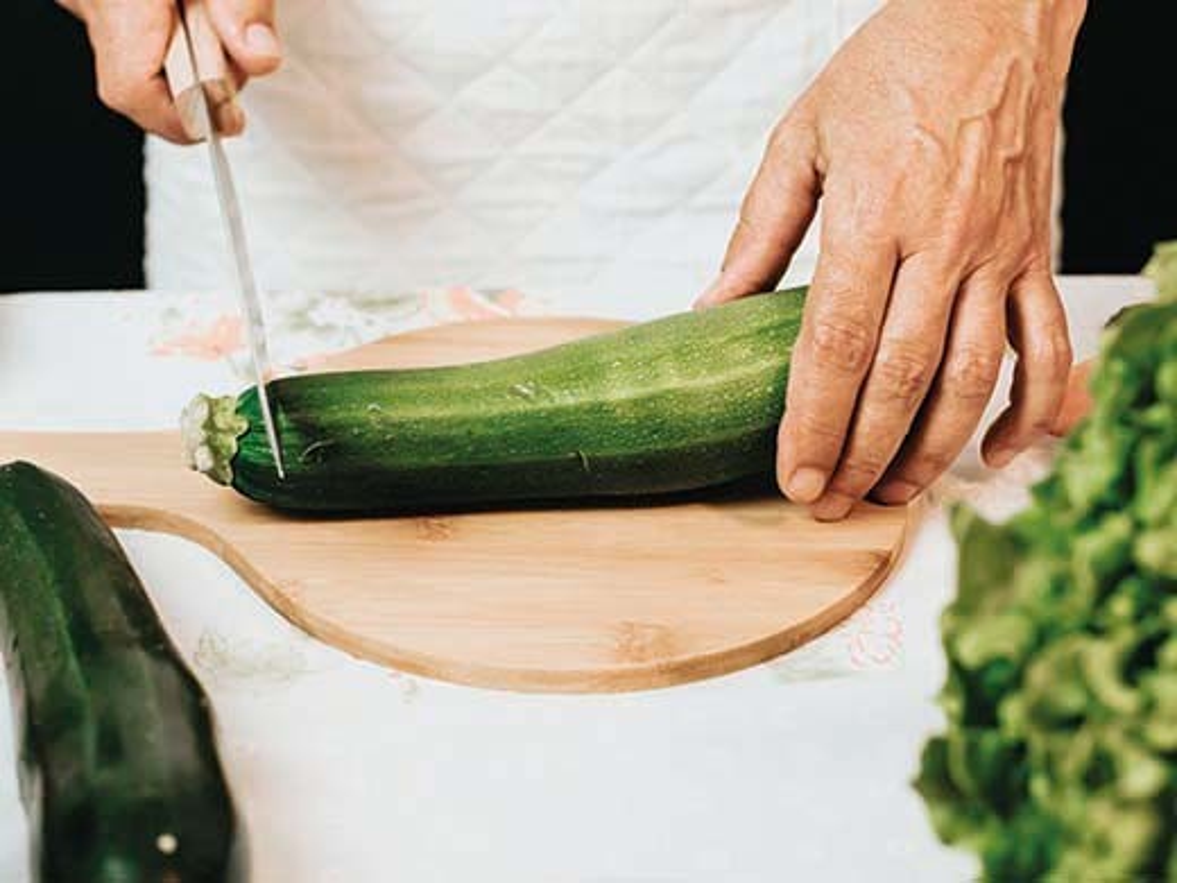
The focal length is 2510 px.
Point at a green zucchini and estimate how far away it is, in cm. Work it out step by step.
Pixel: (519, 422)
Endpoints: (193, 463), (786, 381)
Apparent span = sqrt((786 - 193)**2 + (463 - 381)**2) = 599 px
True span ~ 18.5 cm
Depth = focal length * true span / apparent span = 2510 * 18.5 / 599 = 77.5 cm
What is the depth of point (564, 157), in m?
0.978
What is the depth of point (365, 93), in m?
0.966
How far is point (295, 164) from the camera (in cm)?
98.6
